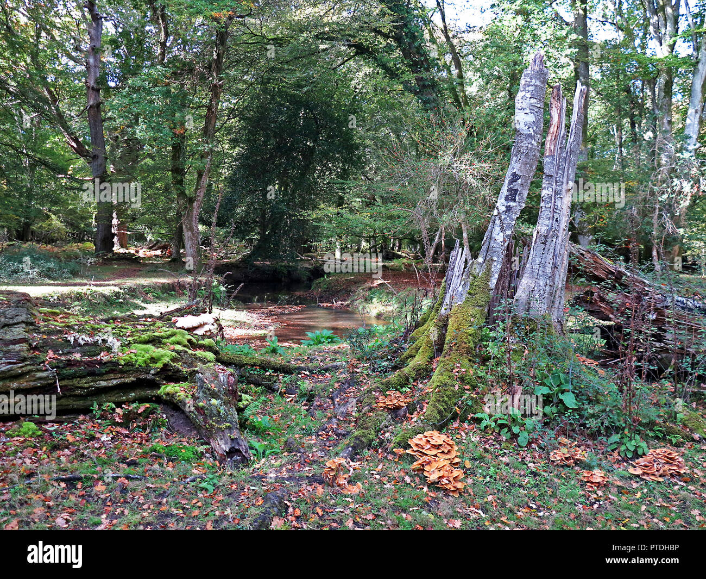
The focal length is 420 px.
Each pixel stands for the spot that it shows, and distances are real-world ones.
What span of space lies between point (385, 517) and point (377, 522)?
0.09 meters

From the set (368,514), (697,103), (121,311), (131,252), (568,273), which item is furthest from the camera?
(131,252)

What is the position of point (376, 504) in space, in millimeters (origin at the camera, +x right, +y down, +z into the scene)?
(187, 1702, 3361)

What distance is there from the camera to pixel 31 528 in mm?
2672

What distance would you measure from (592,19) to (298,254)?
57.1ft

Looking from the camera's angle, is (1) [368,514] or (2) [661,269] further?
(2) [661,269]

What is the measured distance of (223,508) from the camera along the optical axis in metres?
3.11

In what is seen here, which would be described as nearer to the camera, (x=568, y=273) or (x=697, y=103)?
(x=568, y=273)

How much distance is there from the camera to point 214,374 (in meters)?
4.96

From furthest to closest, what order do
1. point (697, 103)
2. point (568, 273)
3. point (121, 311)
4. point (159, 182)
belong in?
1. point (159, 182)
2. point (697, 103)
3. point (121, 311)
4. point (568, 273)

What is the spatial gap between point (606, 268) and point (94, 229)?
24.6 metres

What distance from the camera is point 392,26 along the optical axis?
16.4 metres

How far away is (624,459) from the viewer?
4.17 metres

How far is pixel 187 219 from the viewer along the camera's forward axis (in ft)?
57.7

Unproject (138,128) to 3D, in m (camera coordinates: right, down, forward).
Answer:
(-7.05, -5.29, 13.95)

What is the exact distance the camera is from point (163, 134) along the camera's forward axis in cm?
1410

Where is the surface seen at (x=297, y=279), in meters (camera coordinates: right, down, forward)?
(-3.08, -0.58, 23.66)

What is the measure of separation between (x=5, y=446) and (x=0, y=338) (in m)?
1.33

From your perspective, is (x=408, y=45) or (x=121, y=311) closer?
(x=121, y=311)

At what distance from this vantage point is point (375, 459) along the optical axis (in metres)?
4.17

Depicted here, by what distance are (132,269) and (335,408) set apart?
15980 mm

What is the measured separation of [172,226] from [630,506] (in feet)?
71.4

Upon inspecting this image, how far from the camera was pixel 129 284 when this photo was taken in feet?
44.9
